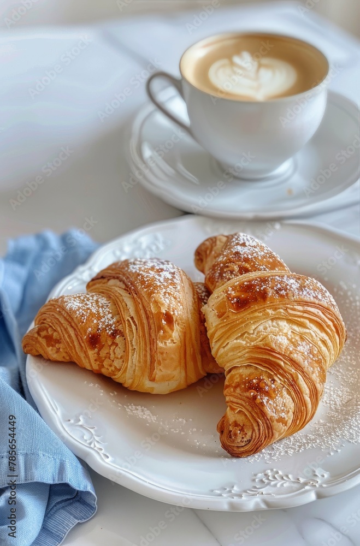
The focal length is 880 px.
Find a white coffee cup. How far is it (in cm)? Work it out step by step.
Pixel: (248, 121)
Edges: (151, 100), (313, 132)
Apparent span = √((313 − 151)² + (132 − 100)²) = 165 px
Real span ≈ 10.8 cm
Depth = focal length × real span / apparent span = 880 × 10.8 / 165 = 57.6 cm
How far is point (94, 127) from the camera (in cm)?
68.0
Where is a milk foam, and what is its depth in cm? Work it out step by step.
Pixel: (252, 76)
Edges: (208, 73), (296, 78)
Apparent span = √((296 − 208)² + (78 − 73)²) = 88 px
Real span ≈ 6.0 cm
Depth = focal length × real span / apparent span = 880 × 6.0 / 88 = 60.0 cm
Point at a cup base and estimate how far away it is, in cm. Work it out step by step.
Pixel: (264, 177)
Edges: (222, 168), (293, 171)
Apparent span = √((293 − 222)² + (171 − 168)²) = 71 px
Real span ≈ 4.9 cm
Depth = focal length × real span / apparent span = 880 × 4.9 / 71 = 60.7 cm
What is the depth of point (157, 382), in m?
0.464
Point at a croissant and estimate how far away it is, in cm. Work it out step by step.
Pixel: (265, 339)
Edges: (251, 236), (280, 438)
Apparent span = √((280 − 251)² + (438 − 236)²) = 204 px
Real span ≈ 10.4 cm
Depth = focal length × real span / apparent span = 880 × 10.4 / 204 = 44.9 cm
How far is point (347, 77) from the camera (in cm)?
69.9
